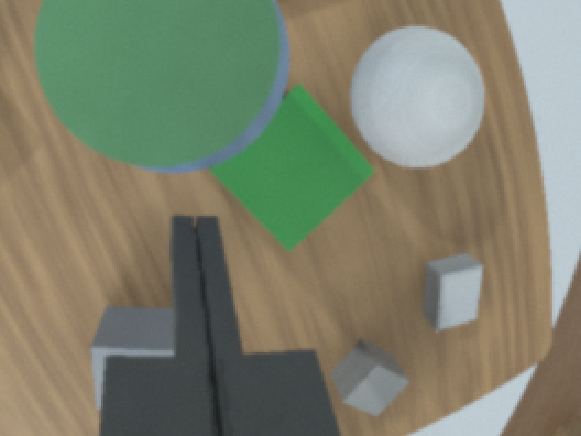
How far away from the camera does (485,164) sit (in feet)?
0.763

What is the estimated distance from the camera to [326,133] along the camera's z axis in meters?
0.206

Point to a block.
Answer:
[130,338]

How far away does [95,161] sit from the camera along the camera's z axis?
0.191 m

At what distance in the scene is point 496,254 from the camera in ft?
0.827

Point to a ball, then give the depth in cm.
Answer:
[417,97], 15.7 cm

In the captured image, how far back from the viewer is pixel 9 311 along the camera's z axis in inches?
8.09

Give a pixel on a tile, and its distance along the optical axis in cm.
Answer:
(296, 170), 20.8 cm

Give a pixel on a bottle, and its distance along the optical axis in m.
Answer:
[161, 47], 0.049 m

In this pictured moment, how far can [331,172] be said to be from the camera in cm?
21.2
